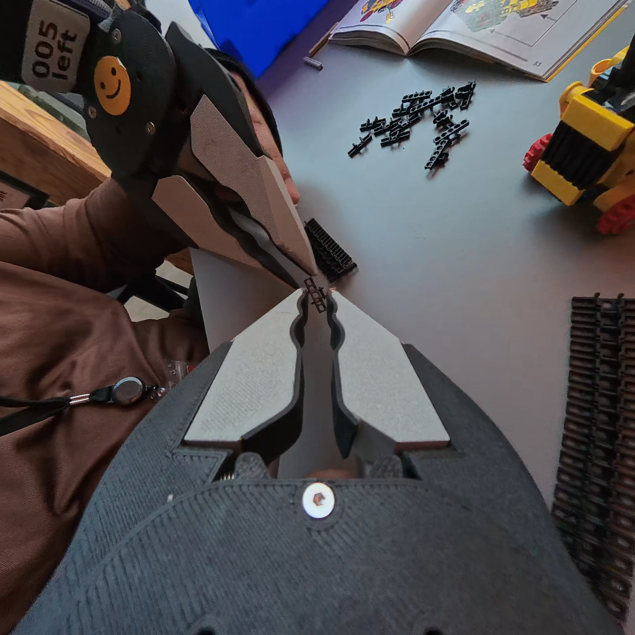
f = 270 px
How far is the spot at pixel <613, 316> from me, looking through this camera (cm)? 10.8 centimetres
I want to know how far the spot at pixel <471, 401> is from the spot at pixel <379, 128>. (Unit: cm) 21.5 centimetres
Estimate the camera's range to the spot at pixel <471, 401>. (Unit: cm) 7.4 centimetres
